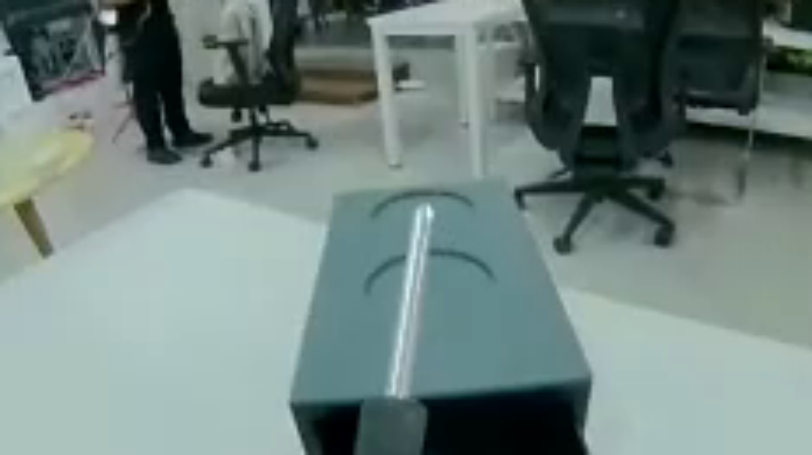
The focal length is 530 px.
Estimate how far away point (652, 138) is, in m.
1.584
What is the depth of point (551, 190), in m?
2.070
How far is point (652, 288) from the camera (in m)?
1.609
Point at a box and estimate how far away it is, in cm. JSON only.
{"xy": [442, 334], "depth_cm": 28.1}
